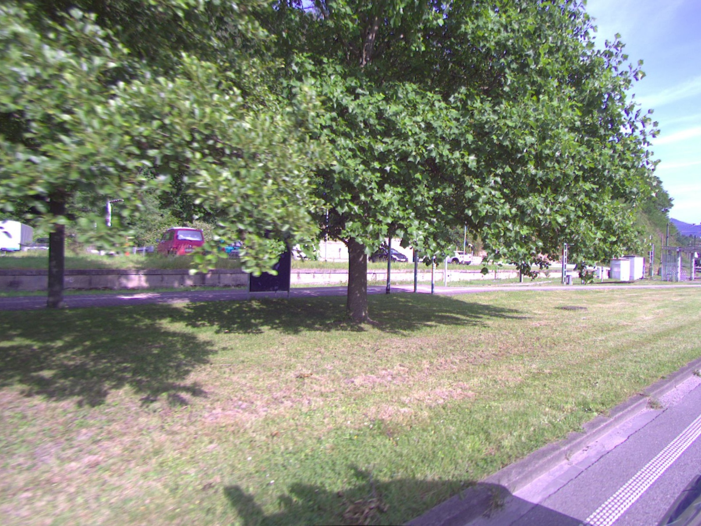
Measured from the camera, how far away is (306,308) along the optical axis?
1250 cm

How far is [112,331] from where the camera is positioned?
29.2 feet

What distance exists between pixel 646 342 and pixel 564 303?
24.6 feet

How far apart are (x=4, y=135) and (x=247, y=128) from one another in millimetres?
1278

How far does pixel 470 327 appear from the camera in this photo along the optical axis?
30.9ft

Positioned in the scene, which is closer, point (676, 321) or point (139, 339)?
point (139, 339)

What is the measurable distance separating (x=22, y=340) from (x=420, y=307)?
31.9 feet

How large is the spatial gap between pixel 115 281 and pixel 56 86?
20.7 m

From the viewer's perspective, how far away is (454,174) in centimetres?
710

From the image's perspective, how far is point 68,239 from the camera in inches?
1360

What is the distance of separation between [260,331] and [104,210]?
6.96 meters

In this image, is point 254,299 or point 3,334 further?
point 254,299

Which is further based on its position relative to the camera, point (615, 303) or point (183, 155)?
point (615, 303)

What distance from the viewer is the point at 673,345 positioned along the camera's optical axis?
285 inches

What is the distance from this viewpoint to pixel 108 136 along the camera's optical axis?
8.35 ft

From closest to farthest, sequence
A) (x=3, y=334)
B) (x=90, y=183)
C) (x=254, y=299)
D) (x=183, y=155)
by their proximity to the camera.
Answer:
(x=90, y=183) → (x=183, y=155) → (x=3, y=334) → (x=254, y=299)

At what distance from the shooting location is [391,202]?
6953 mm

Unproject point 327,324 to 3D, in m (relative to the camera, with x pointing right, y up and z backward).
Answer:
(-0.53, -1.35, -10.01)

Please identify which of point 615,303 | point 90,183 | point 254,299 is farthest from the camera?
point 615,303

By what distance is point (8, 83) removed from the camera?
7.42ft

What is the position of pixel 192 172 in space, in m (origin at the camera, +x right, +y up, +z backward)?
(-0.98, 0.55, -2.73)

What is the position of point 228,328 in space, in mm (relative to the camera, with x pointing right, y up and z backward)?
(-2656, -1371, -9549)

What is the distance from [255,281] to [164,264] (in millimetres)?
11604
